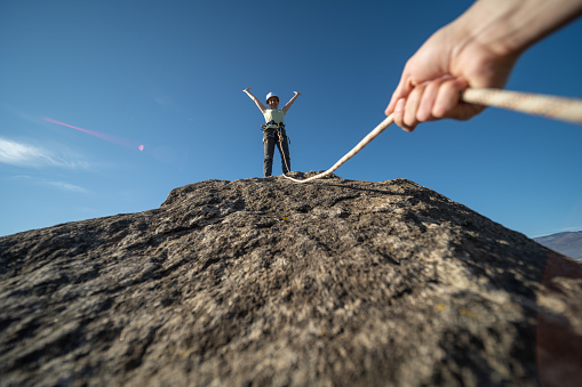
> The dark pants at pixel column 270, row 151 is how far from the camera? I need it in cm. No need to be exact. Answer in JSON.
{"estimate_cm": 489}
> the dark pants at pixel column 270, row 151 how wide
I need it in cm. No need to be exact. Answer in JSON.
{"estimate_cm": 45}
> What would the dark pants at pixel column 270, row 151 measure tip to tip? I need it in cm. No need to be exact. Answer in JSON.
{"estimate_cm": 86}
